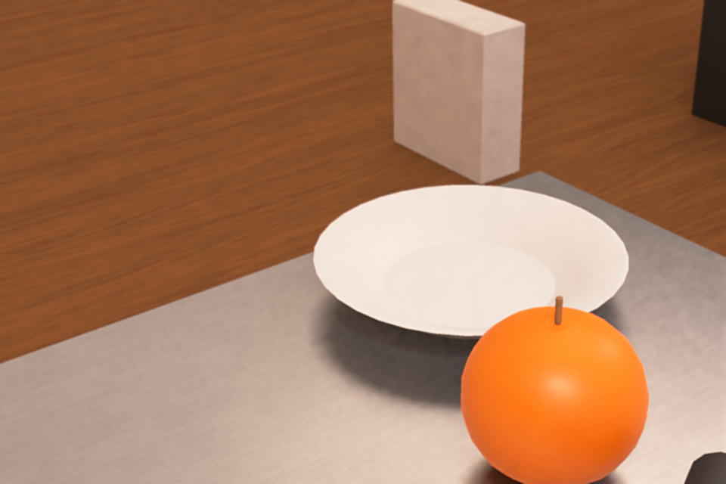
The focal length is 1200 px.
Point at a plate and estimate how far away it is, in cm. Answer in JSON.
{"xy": [467, 258], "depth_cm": 56.5}
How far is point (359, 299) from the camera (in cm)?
51.3
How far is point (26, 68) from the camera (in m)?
3.579
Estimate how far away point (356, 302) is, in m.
0.503
